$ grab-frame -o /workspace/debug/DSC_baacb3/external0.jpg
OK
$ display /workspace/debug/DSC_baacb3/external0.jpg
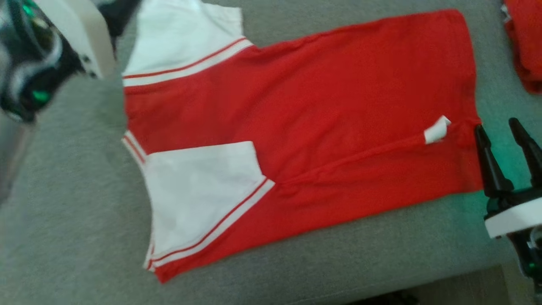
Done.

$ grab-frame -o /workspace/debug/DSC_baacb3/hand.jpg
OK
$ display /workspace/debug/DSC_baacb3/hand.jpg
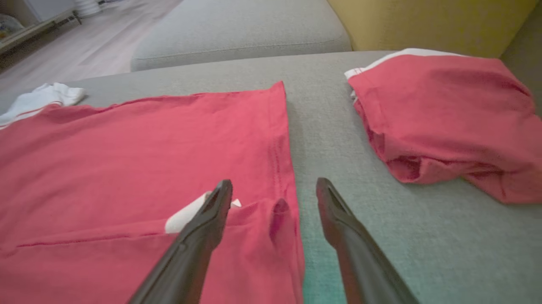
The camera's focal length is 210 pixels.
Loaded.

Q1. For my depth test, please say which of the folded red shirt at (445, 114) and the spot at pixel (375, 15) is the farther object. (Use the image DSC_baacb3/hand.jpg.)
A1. The spot at pixel (375, 15)

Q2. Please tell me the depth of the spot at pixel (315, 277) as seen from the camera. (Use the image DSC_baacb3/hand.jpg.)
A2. 12.4 cm

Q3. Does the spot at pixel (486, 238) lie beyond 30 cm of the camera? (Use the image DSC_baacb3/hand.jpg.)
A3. No

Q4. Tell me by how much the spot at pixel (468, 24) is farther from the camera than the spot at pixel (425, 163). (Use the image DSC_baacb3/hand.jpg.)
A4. 22.8 cm

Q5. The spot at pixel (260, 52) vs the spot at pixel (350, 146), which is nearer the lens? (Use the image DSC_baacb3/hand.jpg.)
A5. The spot at pixel (350, 146)

